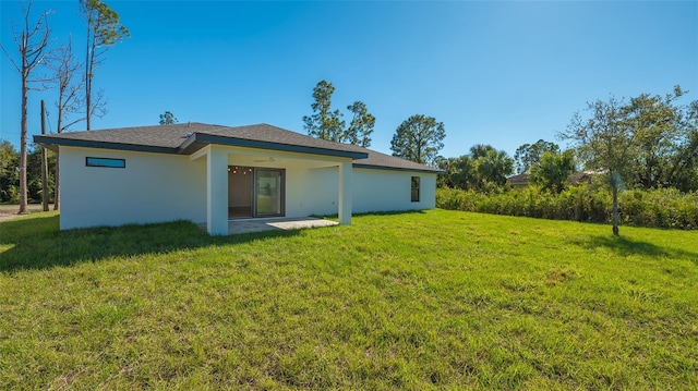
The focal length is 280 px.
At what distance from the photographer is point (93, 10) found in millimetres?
16344

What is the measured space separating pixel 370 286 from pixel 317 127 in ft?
85.8

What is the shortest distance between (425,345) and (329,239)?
4.58 metres

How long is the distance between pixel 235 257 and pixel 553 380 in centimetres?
502

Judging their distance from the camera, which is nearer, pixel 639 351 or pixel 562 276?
pixel 639 351

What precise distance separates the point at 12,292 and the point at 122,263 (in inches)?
51.7

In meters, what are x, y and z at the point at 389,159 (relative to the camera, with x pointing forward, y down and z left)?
(16.62, -2.17, -2.47)

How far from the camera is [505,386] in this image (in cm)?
228

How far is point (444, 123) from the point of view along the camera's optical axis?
37.9m

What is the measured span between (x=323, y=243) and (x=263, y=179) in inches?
223

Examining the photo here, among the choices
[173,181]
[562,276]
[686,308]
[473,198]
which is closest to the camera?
[686,308]

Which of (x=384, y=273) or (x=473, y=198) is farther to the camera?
(x=473, y=198)

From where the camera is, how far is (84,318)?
3145 mm

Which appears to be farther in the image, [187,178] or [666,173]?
[666,173]

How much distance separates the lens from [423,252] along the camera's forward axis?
6.16 metres

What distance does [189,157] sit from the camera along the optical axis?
30.8 ft

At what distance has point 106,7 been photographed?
16.2 m

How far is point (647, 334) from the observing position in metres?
3.06

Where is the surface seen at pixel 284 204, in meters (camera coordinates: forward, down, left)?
(11.54, 0.37, 2.72)

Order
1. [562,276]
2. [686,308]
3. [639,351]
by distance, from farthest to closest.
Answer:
1. [562,276]
2. [686,308]
3. [639,351]

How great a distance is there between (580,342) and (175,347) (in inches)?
162

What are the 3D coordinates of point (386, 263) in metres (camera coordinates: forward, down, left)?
(5.35, 1.31, -0.73)

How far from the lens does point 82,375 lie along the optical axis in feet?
7.56
